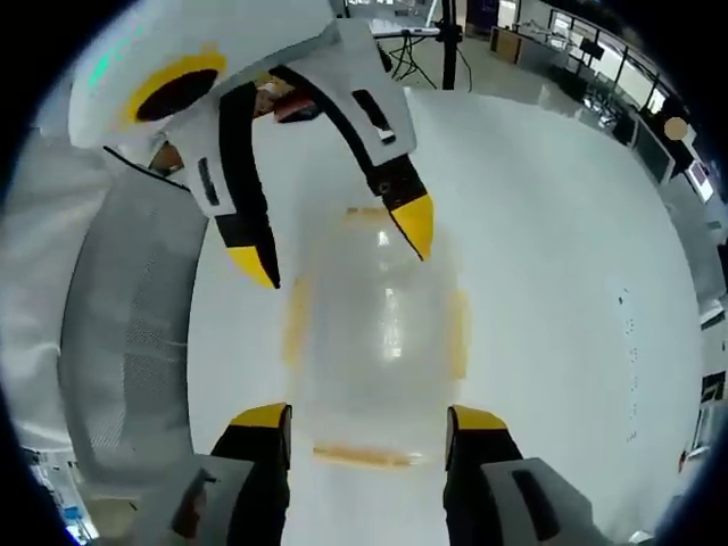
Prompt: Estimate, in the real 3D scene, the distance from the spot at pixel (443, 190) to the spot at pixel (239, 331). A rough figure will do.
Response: The real-world distance between the spot at pixel (443, 190) and the spot at pixel (239, 331) is approximately 11 inches.

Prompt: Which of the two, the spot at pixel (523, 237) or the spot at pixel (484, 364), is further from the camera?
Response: Depth comparison of the spot at pixel (523, 237) and the spot at pixel (484, 364): the farther is the spot at pixel (523, 237).

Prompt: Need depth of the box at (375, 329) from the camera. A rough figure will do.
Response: Looking through the camera, the box at (375, 329) is about 9 inches away.

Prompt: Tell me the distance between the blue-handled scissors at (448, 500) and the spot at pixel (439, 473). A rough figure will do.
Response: No blue-handled scissors in view, so I can't say.

